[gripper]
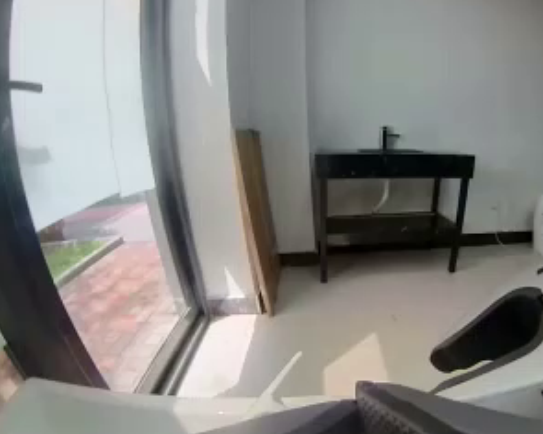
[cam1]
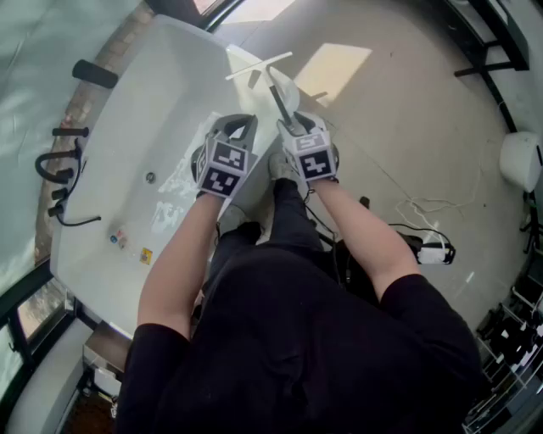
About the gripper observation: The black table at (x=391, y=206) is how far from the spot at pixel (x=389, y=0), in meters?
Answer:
1.56m
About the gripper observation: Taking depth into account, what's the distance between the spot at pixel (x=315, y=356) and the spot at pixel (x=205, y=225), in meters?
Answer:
0.82m
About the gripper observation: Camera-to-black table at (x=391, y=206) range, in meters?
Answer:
2.00m
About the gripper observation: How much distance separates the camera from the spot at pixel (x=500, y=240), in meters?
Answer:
1.94m
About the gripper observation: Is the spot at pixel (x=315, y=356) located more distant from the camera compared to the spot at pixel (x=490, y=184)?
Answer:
No
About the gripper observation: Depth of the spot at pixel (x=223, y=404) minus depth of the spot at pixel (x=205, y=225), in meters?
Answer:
-1.01m
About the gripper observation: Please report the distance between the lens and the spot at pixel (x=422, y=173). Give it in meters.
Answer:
1.51m
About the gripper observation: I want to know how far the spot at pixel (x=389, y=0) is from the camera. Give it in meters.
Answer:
1.66m
